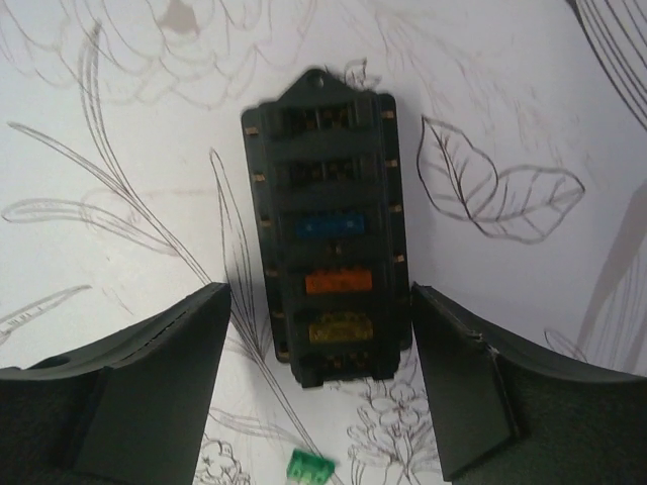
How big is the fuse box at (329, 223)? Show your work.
Real span: about 10.6 cm
Edges: (313, 68), (347, 379)
Span in pixels = sqrt((347 - 313)^2 + (379 - 68)^2) = 313 px
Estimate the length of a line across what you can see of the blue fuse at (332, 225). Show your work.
Real span: about 2.2 cm
Edges: (296, 229), (364, 223)
Span in pixels = sqrt((364 - 296)^2 + (229 - 223)^2) = 68 px
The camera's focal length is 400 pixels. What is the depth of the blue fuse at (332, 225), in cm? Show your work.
Depth = focal length * real span / span in pixels = 400 * 2.2 / 68 = 12.9 cm
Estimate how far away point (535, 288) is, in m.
0.154
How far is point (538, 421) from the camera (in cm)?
6.2
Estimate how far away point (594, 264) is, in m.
0.152
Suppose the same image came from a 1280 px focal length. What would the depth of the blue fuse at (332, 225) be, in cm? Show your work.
Depth = focal length * real span / span in pixels = 1280 * 2.2 / 68 = 41.4 cm
